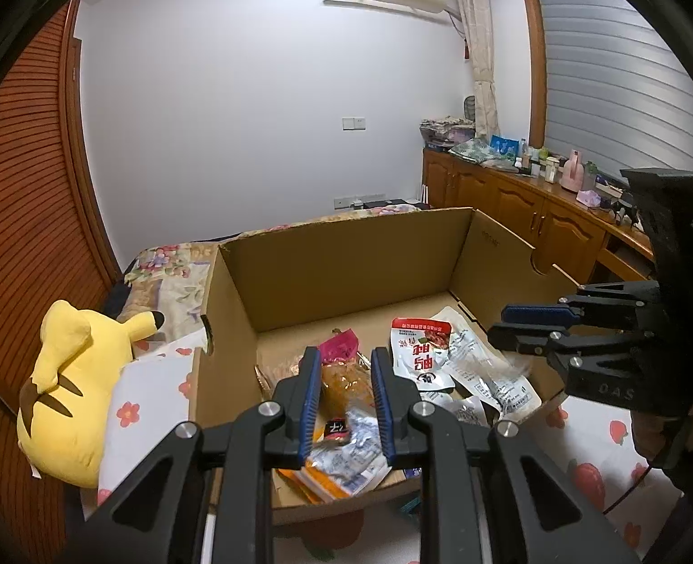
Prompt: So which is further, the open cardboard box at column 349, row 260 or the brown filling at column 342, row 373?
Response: The open cardboard box

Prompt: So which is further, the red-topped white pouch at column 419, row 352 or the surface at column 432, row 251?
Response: The surface at column 432, row 251

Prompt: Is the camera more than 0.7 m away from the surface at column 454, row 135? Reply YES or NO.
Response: YES

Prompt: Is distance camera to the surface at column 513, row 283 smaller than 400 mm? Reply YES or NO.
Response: YES

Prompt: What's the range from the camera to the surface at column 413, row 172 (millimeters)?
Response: 2079 mm

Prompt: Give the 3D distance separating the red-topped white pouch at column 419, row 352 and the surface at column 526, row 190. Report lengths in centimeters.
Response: 138.0 cm

